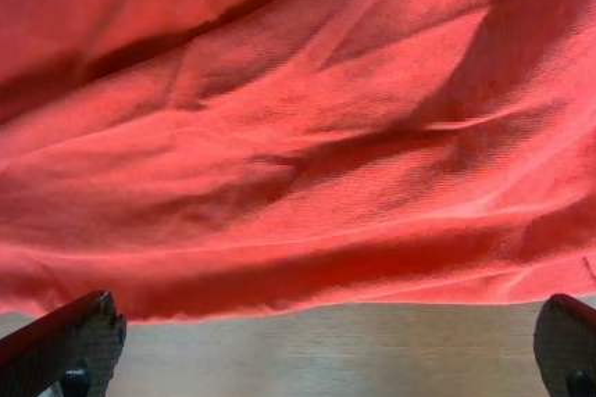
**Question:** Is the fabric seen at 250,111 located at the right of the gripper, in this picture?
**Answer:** no

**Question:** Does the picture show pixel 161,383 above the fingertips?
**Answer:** no

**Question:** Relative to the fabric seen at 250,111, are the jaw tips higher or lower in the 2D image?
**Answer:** lower

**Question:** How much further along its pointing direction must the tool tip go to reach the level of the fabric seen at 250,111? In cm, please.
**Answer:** about 9 centimetres

